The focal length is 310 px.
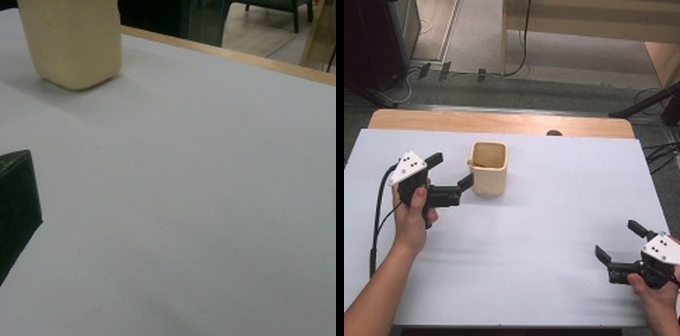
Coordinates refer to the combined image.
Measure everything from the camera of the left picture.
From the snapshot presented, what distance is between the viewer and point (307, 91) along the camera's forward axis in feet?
1.164

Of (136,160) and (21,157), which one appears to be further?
(136,160)

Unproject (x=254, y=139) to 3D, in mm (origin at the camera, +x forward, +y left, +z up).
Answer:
(274, -78, 26)

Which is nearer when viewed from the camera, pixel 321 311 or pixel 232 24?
pixel 321 311

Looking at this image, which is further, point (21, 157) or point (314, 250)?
point (314, 250)

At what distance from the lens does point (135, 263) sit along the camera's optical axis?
174 mm

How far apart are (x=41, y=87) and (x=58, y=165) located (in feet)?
0.497

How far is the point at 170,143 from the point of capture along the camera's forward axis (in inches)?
10.51

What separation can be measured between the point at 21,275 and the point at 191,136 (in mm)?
173

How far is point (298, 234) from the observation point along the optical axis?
0.191 meters

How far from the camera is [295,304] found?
15.5 centimetres

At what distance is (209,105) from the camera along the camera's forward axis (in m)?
0.323

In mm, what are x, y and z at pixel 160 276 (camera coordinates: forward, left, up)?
(168, 4, -60)

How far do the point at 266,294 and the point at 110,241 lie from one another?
94mm

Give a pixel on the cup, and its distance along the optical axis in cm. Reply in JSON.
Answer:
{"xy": [70, 42], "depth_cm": 30.0}

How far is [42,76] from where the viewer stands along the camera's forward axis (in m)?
0.349

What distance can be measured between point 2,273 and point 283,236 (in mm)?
163

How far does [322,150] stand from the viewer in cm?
26.3
